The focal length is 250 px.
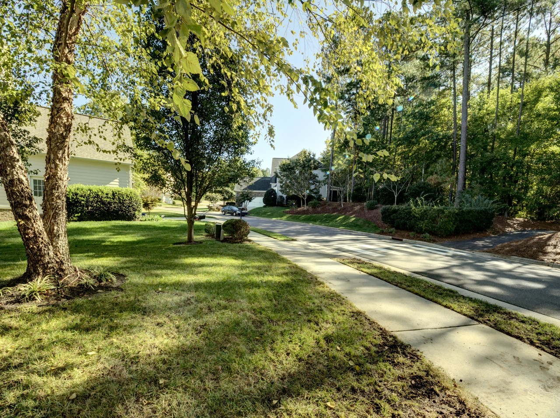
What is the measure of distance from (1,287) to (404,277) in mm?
6960

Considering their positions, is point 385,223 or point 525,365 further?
point 385,223

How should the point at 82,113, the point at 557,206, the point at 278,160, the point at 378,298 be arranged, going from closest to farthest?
the point at 378,298 → the point at 82,113 → the point at 557,206 → the point at 278,160

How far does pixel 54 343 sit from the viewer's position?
7.98 ft

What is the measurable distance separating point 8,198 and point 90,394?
9.55 ft

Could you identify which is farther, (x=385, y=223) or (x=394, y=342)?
(x=385, y=223)

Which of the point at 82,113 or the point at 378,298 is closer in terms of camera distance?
the point at 378,298

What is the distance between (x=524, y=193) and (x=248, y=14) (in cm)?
2234

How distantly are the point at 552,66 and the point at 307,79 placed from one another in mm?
27044

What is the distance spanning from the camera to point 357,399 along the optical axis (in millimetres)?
2008

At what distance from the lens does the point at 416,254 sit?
30.7ft

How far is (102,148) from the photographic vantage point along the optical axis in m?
16.6

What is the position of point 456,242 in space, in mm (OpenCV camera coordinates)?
(8851, 1696, 12531)

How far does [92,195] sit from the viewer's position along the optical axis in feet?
45.3

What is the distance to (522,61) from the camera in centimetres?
1959

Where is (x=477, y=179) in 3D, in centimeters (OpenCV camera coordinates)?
(1508, -222, 1912)

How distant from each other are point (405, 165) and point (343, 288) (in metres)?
21.5

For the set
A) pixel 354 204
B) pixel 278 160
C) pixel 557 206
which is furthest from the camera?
pixel 278 160

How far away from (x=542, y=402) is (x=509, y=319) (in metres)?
1.96

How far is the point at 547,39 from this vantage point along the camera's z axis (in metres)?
18.3

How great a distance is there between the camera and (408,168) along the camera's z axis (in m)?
22.1

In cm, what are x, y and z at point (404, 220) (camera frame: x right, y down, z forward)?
(775, 70, 1565)

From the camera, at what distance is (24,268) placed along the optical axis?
182 inches
